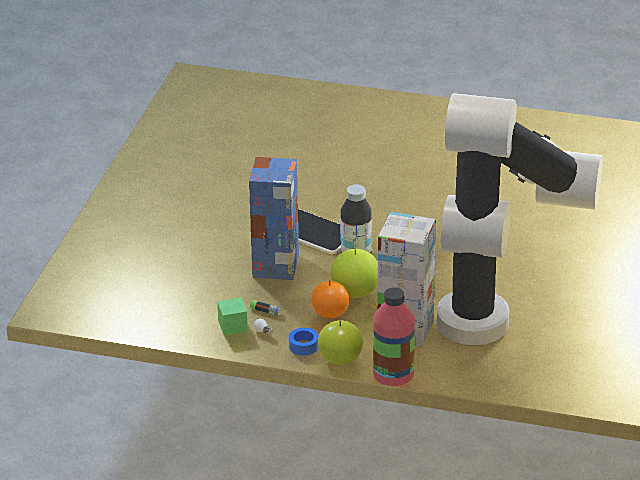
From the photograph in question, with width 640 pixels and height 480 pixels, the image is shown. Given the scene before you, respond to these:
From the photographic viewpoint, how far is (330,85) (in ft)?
13.873

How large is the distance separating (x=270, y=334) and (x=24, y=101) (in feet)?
6.519

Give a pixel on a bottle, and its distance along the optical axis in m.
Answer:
[356,221], 3.703 m

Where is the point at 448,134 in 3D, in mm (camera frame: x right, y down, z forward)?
(191, -157, 3391)

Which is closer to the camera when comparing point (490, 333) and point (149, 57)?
point (490, 333)

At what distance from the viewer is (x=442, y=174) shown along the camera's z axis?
13.039 ft

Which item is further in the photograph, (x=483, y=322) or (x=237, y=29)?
(x=237, y=29)

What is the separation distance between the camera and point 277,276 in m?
3.718

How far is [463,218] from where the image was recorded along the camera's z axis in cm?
346.5

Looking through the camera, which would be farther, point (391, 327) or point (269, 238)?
point (269, 238)

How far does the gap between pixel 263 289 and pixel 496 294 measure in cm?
38.0

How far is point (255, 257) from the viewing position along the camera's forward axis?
370.2 cm

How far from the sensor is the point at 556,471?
428.0 cm

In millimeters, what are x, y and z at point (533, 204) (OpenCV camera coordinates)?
(364, -61, 3893)

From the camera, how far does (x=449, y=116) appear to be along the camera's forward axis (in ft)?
11.111

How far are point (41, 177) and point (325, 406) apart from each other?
3.440 ft

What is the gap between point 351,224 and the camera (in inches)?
145.96

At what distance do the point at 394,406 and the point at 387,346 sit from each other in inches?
39.93
